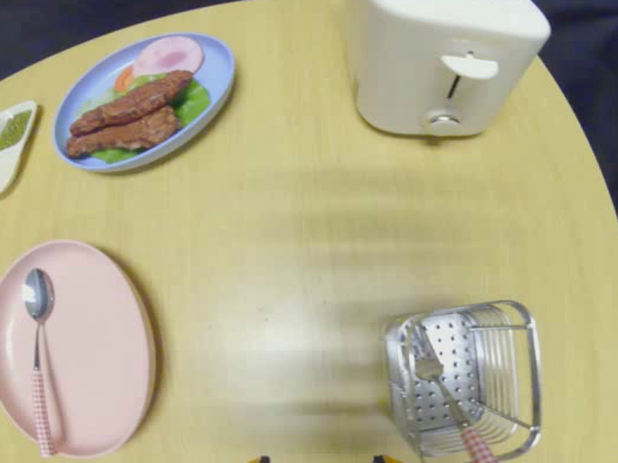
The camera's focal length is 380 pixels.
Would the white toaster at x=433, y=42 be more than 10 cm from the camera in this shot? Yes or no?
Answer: yes
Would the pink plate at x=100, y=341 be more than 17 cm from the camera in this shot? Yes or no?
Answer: yes
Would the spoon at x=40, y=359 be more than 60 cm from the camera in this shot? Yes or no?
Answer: no
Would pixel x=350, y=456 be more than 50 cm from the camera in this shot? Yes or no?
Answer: no
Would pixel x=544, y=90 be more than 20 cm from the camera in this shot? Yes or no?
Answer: yes
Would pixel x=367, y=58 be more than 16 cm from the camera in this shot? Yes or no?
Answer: yes
